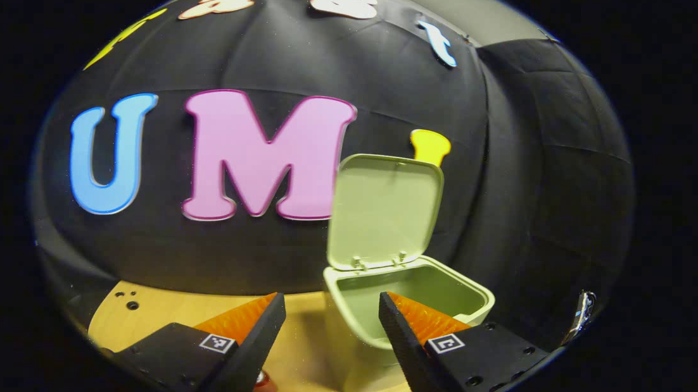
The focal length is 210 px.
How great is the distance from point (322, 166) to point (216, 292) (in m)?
0.482

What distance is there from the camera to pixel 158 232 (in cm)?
30.7

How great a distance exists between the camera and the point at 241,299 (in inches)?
19.36

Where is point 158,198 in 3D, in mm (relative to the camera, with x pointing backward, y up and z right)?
(-296, 0, -404)

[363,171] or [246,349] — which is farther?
[363,171]

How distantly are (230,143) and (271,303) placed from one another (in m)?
0.350

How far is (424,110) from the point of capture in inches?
19.74

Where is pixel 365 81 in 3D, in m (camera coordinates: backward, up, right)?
(-0.407, 0.304, 0.043)

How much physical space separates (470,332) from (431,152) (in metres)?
0.561

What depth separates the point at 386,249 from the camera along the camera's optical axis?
1.071 feet

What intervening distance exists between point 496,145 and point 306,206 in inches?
29.59

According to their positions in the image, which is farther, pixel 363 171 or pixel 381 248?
pixel 381 248

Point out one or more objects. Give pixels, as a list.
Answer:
- pale green plastic bin (365,346)

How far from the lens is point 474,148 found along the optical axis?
653 millimetres

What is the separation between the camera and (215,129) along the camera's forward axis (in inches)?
12.55

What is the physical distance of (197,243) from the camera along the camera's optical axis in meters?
0.357

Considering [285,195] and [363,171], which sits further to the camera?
[285,195]

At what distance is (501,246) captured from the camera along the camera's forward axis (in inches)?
24.39
